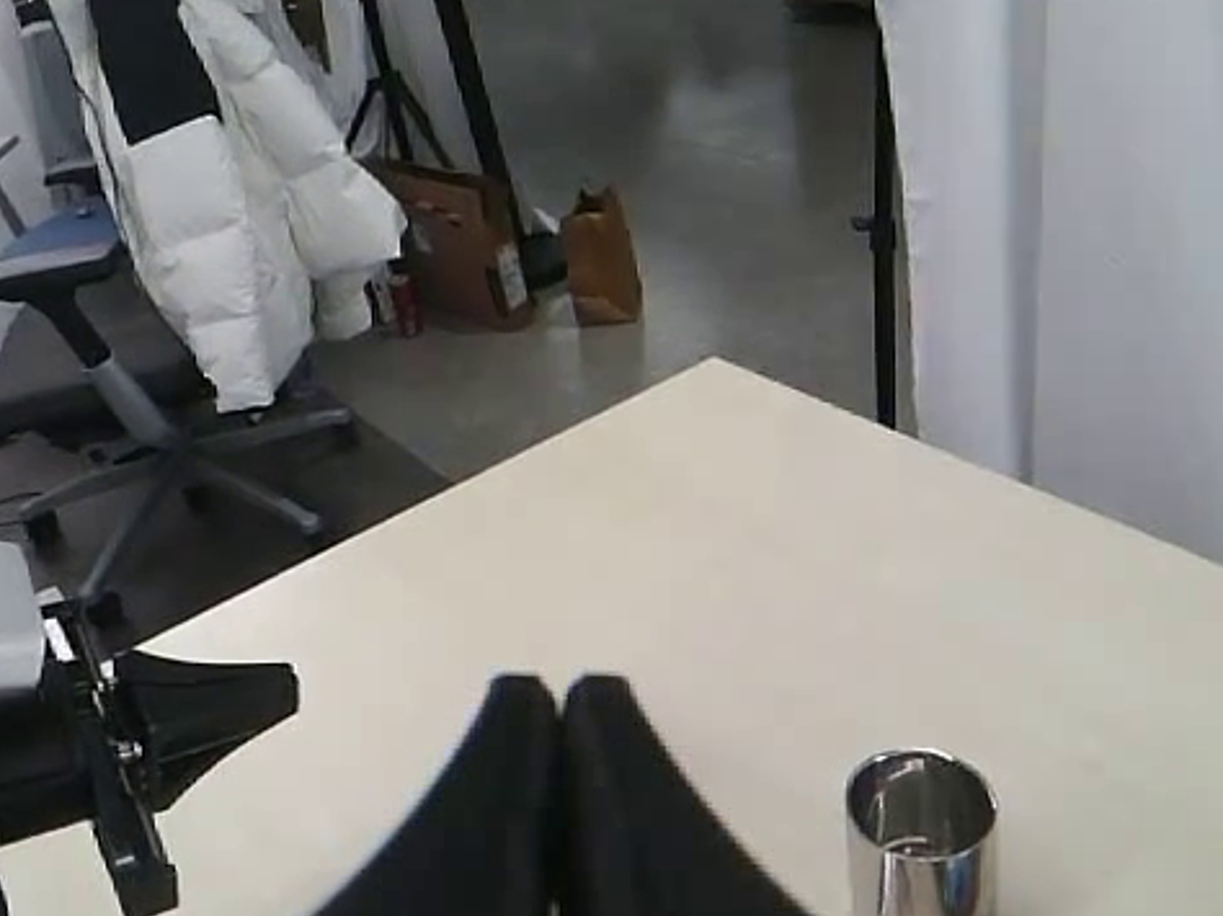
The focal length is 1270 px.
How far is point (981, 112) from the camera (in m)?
1.106
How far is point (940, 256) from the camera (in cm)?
121.1
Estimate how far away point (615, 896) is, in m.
0.078
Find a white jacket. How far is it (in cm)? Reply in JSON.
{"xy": [207, 135], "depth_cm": 196.9}
